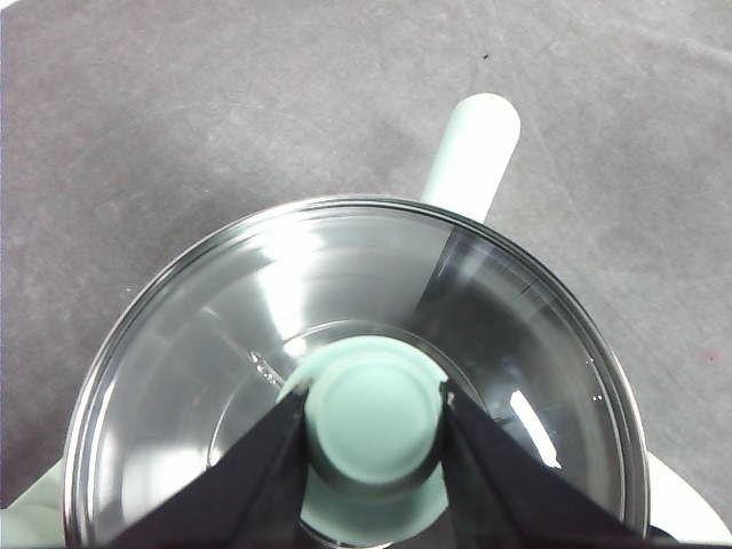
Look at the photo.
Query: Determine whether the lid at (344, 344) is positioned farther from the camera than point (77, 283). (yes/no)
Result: no
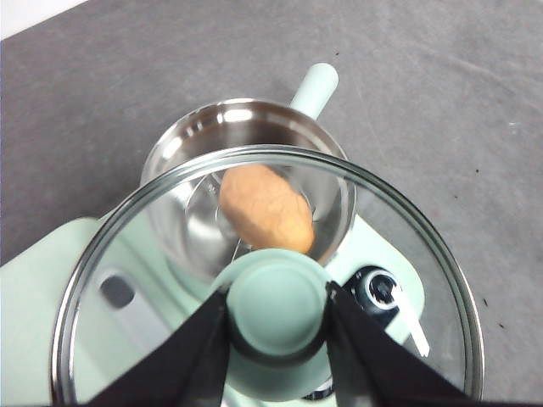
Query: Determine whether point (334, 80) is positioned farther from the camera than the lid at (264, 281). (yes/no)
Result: yes
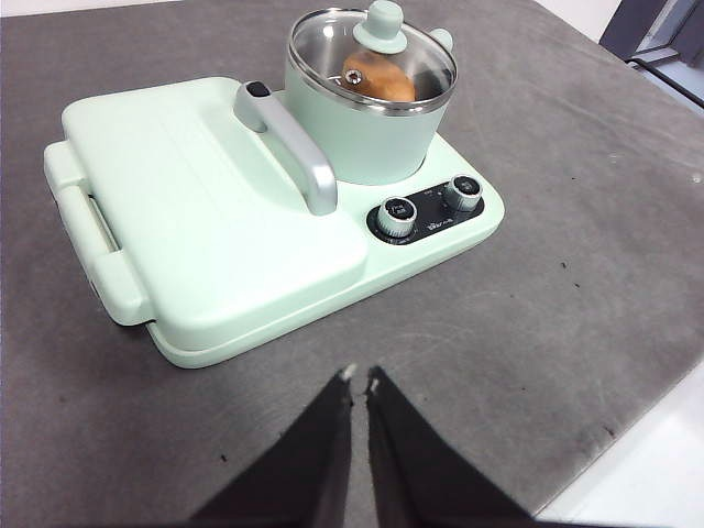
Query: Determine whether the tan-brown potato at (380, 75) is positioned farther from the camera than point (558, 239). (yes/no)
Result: no
